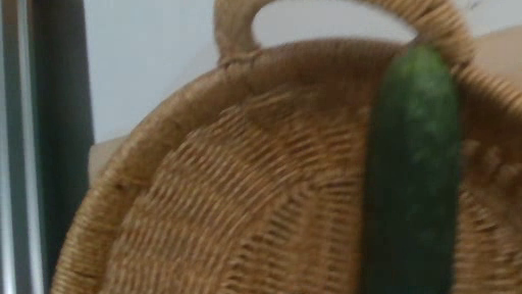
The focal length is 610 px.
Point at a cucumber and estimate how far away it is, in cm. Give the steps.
Position in the image: (413, 215)
Opposite edges: (364, 222), (454, 228)
Size in pixels = √((454 - 364)² + (228 - 222)²) = 90 px
Actual size ≈ 3.5 cm
Depth = focal length × actual size / size in pixels = 610 × 3.5 / 90 = 23.7 cm
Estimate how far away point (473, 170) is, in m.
0.289
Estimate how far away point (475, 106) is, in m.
0.244
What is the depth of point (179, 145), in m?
0.297
